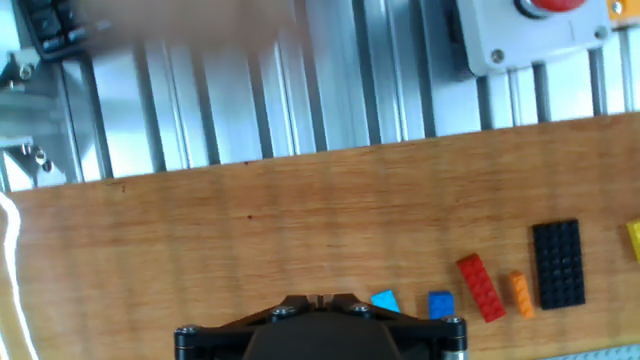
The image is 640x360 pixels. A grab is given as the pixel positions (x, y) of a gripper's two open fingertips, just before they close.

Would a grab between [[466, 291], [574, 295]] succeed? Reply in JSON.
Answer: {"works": false, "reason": "blocked"}

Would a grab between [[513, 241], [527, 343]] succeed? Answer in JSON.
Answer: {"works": true}

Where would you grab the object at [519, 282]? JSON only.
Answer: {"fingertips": [[507, 260], [532, 326]]}

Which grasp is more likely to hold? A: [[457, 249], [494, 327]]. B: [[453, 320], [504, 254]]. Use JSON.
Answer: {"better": "A", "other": "blocked"}

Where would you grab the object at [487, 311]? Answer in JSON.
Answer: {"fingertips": [[454, 238], [505, 335]]}

